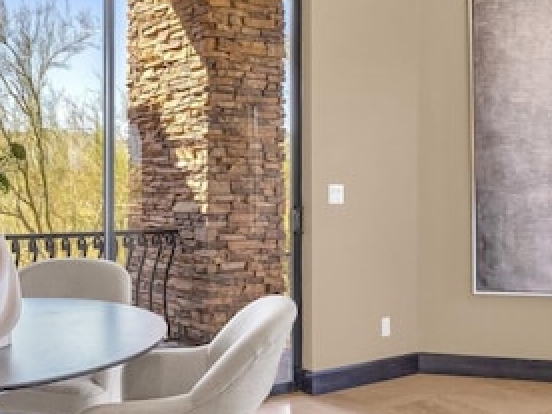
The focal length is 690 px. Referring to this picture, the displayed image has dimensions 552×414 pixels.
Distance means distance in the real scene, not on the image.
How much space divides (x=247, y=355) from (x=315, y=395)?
2577 millimetres

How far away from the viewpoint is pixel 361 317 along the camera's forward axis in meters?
4.39

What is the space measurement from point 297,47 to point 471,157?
1359mm

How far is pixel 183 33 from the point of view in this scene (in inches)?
147

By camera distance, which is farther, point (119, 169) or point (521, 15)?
point (521, 15)

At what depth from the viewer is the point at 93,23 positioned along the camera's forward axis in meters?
3.27

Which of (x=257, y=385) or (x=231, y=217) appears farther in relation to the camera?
(x=231, y=217)

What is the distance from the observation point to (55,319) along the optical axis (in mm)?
2202

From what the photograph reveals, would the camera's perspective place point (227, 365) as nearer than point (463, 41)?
Yes

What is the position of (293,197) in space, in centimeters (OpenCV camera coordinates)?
(8, -6, 417)

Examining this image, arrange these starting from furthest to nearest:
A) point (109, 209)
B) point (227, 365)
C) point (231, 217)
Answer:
point (231, 217), point (109, 209), point (227, 365)

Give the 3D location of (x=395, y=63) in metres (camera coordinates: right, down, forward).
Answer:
(0.73, -0.92, 4.54)

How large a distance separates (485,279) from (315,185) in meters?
1.30

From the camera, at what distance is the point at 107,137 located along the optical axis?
130 inches

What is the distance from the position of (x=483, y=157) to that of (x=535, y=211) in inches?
17.3

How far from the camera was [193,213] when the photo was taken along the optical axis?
3846 mm

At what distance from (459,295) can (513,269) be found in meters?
0.36

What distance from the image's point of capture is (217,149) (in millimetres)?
3965

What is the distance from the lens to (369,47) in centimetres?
439

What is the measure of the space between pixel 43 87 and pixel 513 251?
3.03 metres

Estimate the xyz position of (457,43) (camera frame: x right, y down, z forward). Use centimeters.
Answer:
(113, -105, 464)

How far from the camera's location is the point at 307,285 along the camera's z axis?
13.6 feet

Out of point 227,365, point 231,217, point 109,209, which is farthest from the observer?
point 231,217
